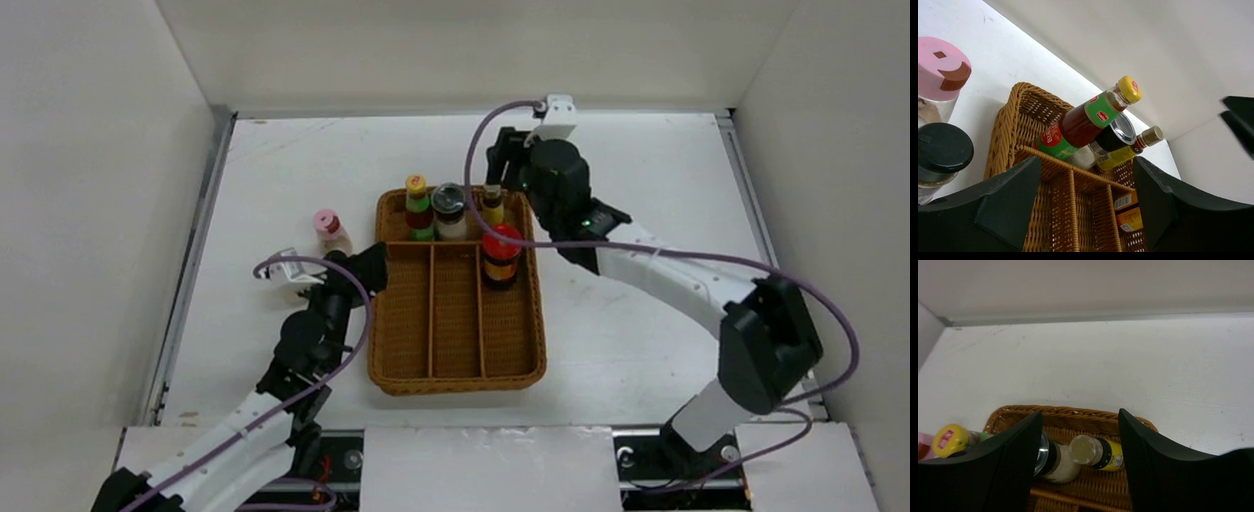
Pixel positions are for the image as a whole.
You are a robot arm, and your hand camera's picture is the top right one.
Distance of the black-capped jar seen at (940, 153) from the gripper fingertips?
102 millimetres

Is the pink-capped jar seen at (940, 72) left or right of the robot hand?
Left

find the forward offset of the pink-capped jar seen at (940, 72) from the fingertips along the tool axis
73 millimetres

